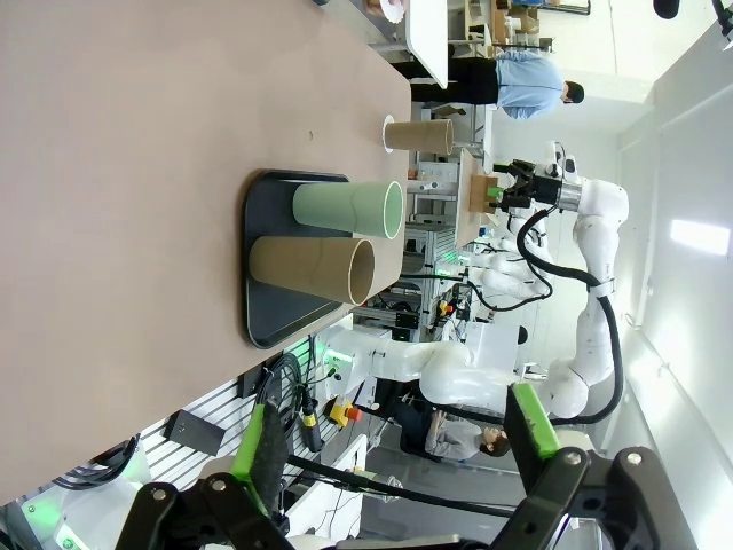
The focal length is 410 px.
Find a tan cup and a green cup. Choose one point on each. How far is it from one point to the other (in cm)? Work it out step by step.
Tan cup: at (332, 268), depth ≈ 49.8 cm
Green cup: at (368, 209), depth ≈ 58.1 cm
Difference in the image plane ≈ 9.7 cm
Depth difference = 58.1 - 49.8 = 8.3 cm
Total distance = √(difference in the image plane² + depth difference²) = √(9.7² + 8.3²) = 12.8 cm
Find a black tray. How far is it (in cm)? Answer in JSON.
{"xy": [276, 312], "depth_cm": 64.0}
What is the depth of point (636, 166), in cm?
398.3
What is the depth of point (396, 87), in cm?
102.2
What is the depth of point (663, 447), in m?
2.818
